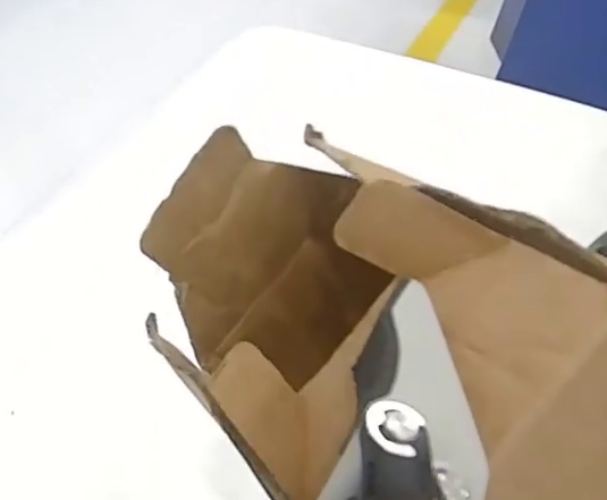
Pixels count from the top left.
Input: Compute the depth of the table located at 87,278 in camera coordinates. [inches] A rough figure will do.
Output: The table located at 87,278 sits about 18 in away.
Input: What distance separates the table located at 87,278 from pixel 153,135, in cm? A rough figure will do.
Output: I'd say 21 cm.
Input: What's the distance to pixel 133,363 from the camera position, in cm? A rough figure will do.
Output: The camera is 42 cm from pixel 133,363.
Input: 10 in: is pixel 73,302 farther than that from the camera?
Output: yes
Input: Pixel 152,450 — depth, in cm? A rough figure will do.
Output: I'd estimate 38 cm.
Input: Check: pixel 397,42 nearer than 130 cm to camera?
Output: no
